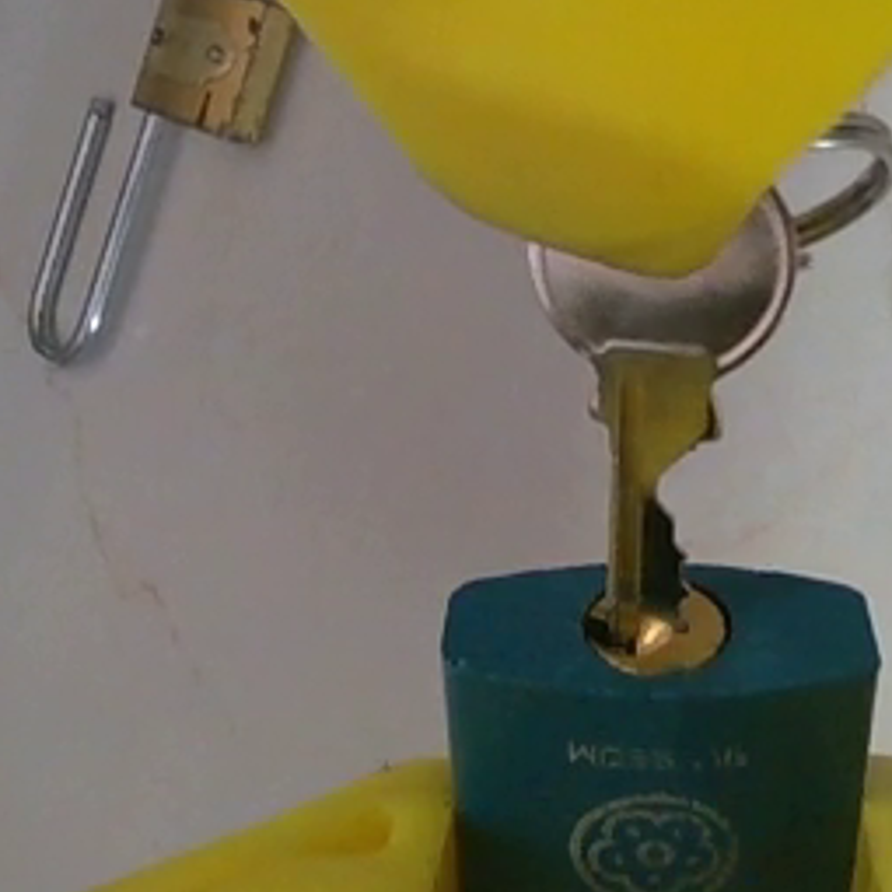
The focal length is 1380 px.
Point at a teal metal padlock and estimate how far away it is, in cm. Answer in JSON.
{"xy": [652, 823], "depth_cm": 7.6}
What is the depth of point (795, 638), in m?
0.078
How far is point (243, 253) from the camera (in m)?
0.252
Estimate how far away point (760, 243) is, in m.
0.069
